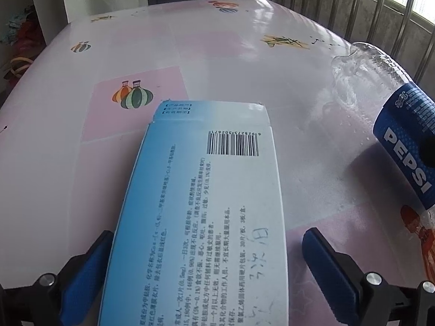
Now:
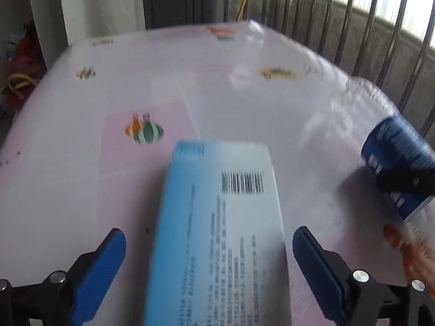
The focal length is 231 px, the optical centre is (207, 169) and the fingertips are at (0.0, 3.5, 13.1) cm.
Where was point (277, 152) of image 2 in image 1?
[279, 122]
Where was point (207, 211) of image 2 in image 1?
[187, 176]
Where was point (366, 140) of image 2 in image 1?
[380, 113]
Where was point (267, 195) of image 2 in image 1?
[262, 160]
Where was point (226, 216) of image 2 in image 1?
[210, 182]
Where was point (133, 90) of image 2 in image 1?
[126, 59]
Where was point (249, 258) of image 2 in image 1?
[235, 236]
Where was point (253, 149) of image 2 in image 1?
[248, 108]
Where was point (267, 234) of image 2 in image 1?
[261, 206]
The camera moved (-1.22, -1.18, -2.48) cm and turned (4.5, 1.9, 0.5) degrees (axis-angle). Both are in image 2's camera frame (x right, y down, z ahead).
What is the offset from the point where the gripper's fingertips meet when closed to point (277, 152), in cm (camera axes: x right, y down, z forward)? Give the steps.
Same point in image 1: (279, 122)
Lens distortion: too large to triangulate
Estimated depth ≈ 21.4 cm
Right of the camera ≈ 6.8 cm
Down from the camera ≈ -1.7 cm
Offset = (right, down, depth) - fingertips = (6.8, -1.7, 21.4) - (0.0, 3.5, 13.1) = (6.8, -5.2, 8.3) cm
Between the fingers? no
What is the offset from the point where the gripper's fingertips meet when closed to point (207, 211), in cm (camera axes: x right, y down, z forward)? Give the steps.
Same point in image 1: (187, 176)
Lens distortion: small
With the camera's turn undone = (187, 176) rotated by (-4.5, -1.9, -0.5) degrees = (179, 195)
Parallax in x = 179 - 207 = -28 px
Pixels from centre = 179 - 207 = -28 px
Depth = (focal length × move right - pixels from centre × move ahead) / parallax = (231 × (-1.22) - (-28) × (-2.48)) / (-28) = (-281.82 - 69.44) / (-28) = -351.26 / (-28) = 12.5 cm
Right of the camera = (x - centre x) × depth / focal length = (207 - 207) × 12.5 / 231 = 0.0 cm
Down from the camera = (y - centre y) × depth / focal length = (211 - 169) × 12.5 / 231 = 2.3 cm
Offset = (right, down, depth) - fingertips = (0.0, 2.3, 12.5) - (0.0, 3.5, 13.1) = (0.0, -1.2, -0.6) cm
Between the fingers? maybe
